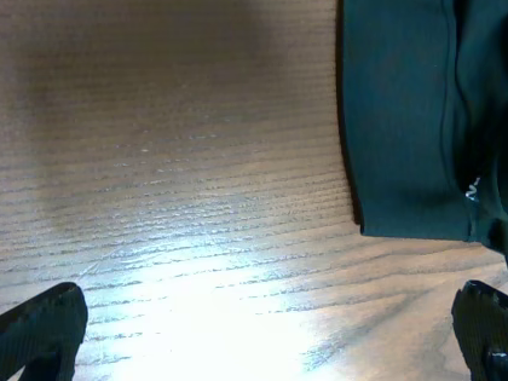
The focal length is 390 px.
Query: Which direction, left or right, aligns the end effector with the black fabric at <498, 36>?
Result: Right
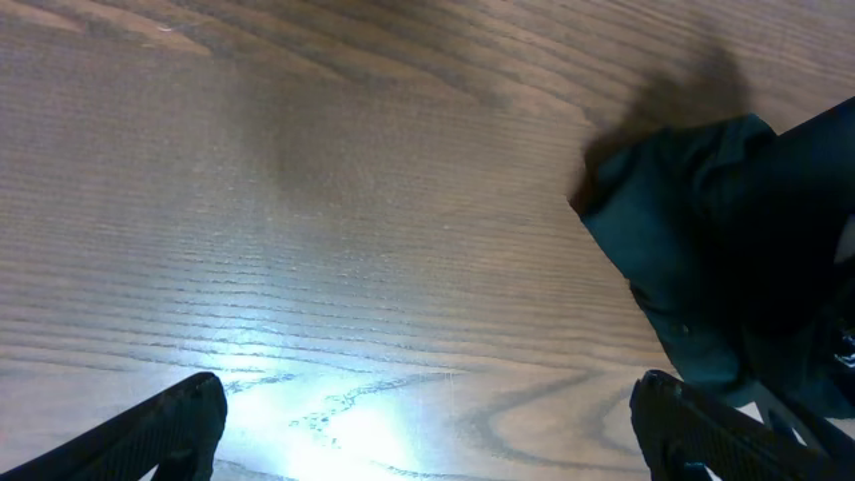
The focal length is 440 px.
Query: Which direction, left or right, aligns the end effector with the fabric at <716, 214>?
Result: Right
